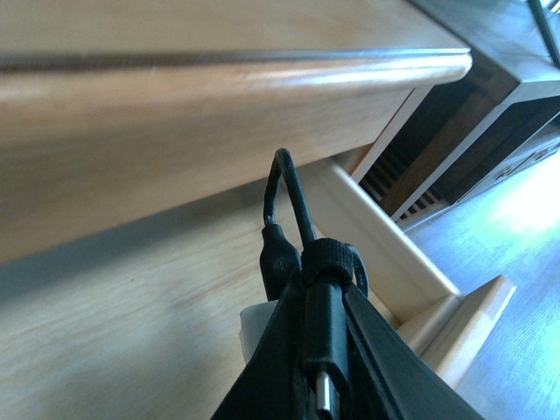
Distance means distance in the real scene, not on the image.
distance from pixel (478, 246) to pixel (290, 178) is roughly 44 in
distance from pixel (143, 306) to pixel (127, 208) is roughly 5 in
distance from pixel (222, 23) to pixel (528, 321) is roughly 43 in
